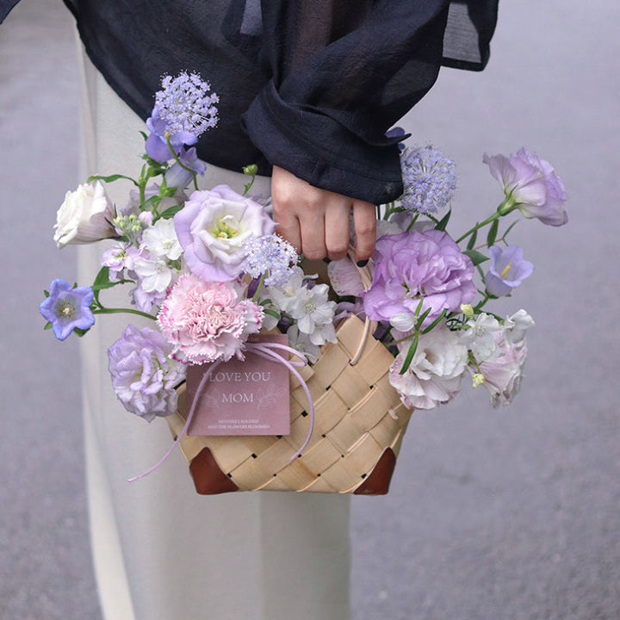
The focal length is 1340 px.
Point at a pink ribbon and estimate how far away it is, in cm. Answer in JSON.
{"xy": [265, 355], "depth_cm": 96.6}
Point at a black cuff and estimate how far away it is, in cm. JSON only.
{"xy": [323, 149], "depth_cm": 90.7}
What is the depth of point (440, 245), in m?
0.970
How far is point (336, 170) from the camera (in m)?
0.911
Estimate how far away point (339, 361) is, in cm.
98.4
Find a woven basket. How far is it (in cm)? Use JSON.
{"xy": [335, 435], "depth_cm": 100.0}
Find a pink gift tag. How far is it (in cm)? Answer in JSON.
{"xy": [242, 395], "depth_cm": 97.9}
